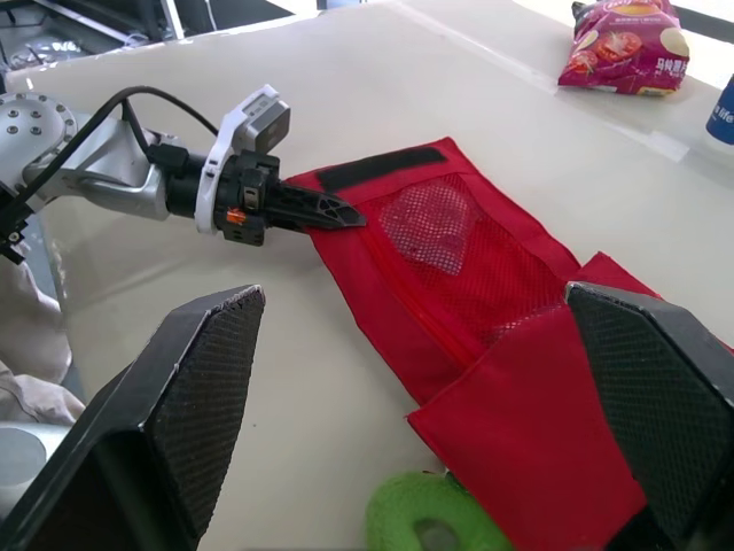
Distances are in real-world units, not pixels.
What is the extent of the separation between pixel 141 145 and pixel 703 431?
0.352 meters

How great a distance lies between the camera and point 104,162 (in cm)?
31.2

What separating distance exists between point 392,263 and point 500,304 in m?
0.086

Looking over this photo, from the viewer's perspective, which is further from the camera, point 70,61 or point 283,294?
point 70,61

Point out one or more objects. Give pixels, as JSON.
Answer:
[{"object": "mesh pocket", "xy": [459, 246]}]

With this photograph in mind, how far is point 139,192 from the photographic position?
317mm

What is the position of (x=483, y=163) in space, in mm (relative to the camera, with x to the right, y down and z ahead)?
(121, -117, 458)

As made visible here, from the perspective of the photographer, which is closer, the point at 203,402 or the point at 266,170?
the point at 203,402

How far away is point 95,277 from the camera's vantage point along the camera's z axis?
35.2cm

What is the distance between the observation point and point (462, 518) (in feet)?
0.730

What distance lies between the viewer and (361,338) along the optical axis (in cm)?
31.5

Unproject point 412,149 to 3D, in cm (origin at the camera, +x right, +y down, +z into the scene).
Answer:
(4.7, -12.9, 45.4)

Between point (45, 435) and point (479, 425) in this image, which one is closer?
point (479, 425)

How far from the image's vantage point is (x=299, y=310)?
330mm

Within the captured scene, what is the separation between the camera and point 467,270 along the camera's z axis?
1.142 ft

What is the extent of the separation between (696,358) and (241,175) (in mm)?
306

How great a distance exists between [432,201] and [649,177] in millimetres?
243

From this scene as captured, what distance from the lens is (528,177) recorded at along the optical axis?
44.4cm
